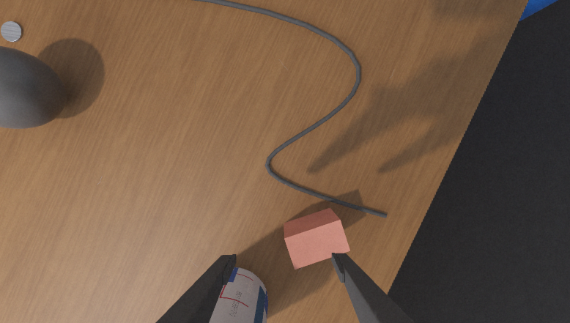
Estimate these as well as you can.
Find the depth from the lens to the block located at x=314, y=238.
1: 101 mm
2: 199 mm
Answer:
2
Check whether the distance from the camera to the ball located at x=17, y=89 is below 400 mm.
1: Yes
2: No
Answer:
1
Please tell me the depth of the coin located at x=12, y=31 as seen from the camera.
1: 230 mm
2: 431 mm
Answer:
1
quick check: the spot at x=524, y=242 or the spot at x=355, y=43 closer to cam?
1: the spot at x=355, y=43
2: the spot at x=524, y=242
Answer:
1
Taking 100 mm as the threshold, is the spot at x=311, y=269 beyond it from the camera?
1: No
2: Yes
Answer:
2
